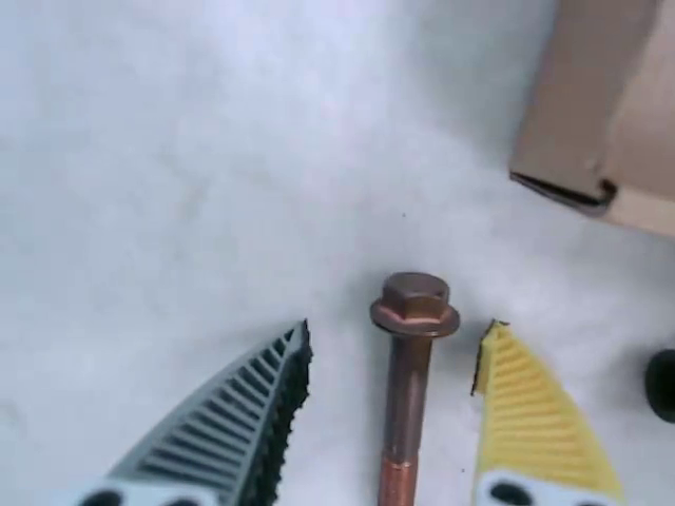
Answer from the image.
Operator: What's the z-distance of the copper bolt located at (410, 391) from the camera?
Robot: 12.0 cm
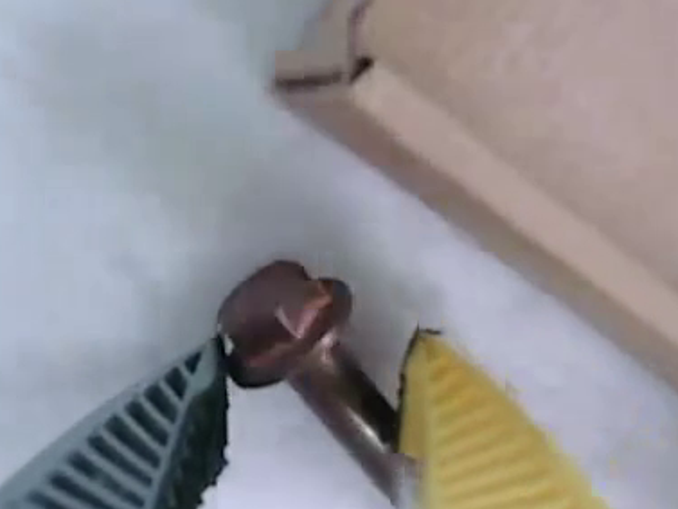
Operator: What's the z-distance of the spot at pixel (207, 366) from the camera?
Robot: 11.9 cm
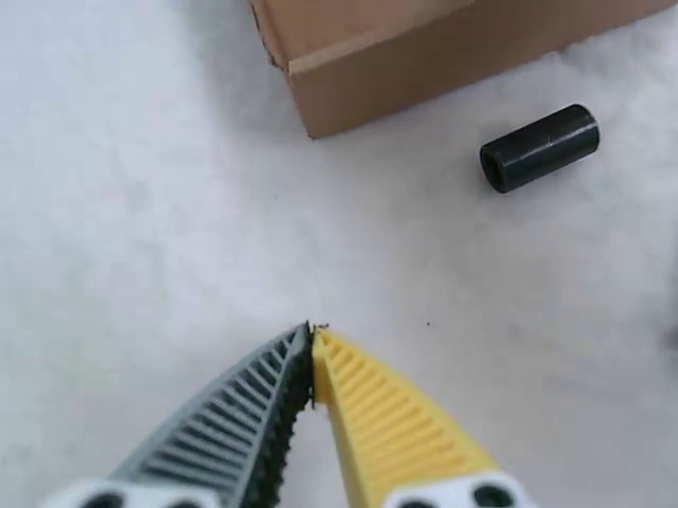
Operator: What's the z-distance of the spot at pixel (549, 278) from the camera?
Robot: 15.8 cm
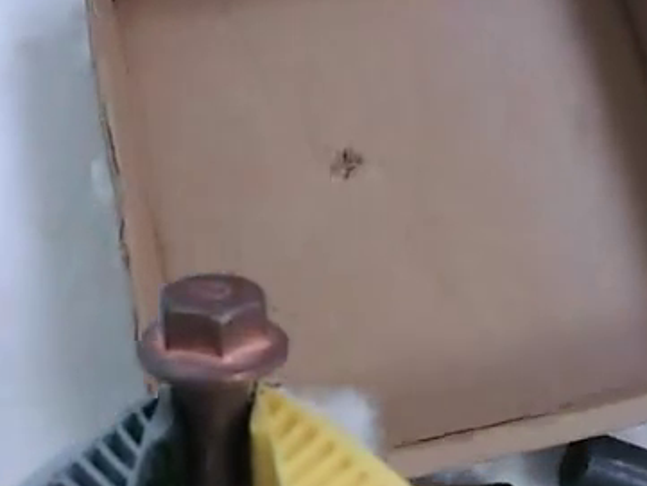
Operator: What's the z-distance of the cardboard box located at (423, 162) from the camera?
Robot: 24.3 cm
